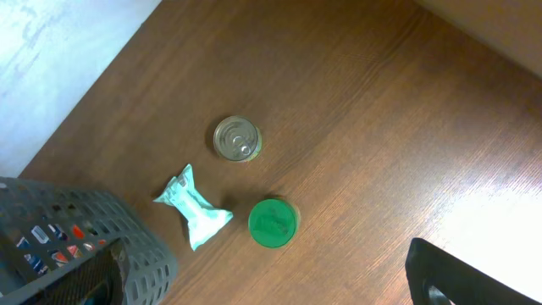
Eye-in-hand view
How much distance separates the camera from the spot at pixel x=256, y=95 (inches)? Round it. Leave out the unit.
19
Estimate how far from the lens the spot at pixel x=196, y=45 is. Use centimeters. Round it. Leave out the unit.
51
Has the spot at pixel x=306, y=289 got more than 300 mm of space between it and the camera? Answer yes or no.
yes
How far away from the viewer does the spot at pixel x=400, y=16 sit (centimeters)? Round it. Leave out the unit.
45
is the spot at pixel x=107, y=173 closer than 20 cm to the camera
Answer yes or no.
no
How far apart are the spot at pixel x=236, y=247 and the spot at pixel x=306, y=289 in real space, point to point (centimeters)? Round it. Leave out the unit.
13
